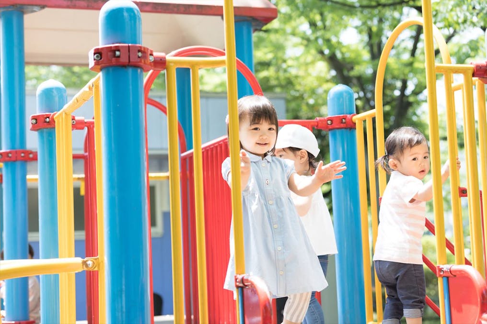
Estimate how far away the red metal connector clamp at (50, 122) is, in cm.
422.3
